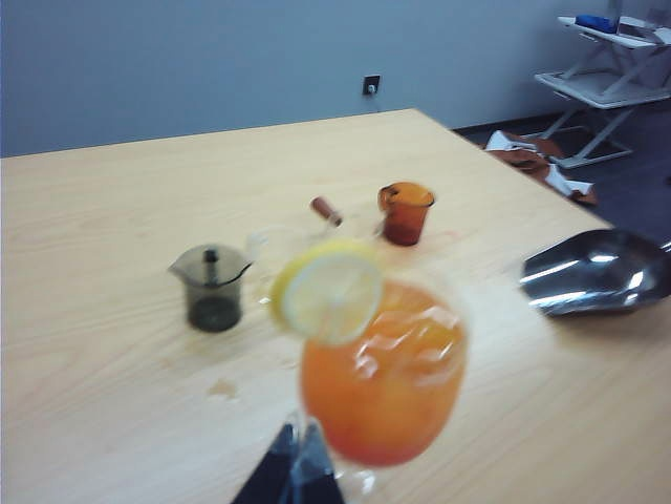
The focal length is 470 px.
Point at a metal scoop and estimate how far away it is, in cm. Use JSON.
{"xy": [602, 270], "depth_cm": 57.6}
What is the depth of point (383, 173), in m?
0.738
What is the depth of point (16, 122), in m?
1.555
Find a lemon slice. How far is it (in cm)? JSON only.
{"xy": [327, 293], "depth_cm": 19.5}
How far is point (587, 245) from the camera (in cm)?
58.8
